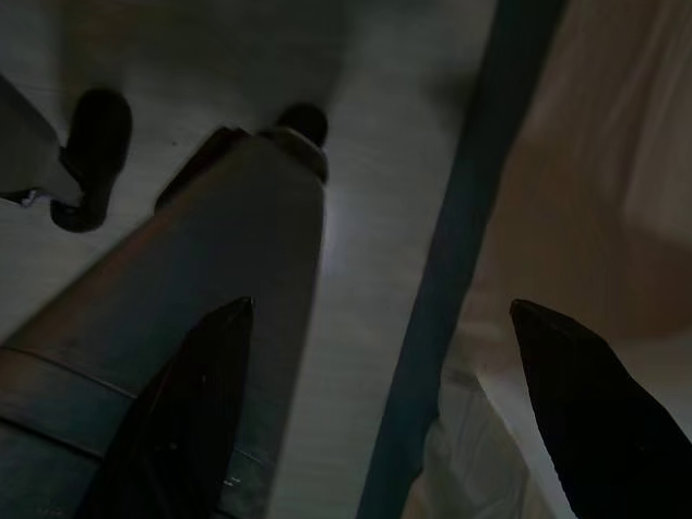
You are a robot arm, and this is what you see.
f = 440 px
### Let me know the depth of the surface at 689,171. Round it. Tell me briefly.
Roughly 8 inches.

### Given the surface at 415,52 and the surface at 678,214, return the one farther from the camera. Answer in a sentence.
The surface at 415,52 is the farther one.

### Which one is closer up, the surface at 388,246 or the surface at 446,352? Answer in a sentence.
It looks like the surface at 446,352 is nearer.

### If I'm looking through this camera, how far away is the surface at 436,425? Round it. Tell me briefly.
Roughly 19 inches.

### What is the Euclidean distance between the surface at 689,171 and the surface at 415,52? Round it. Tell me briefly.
16 inches

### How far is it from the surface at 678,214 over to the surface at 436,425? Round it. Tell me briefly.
Around 14 inches.

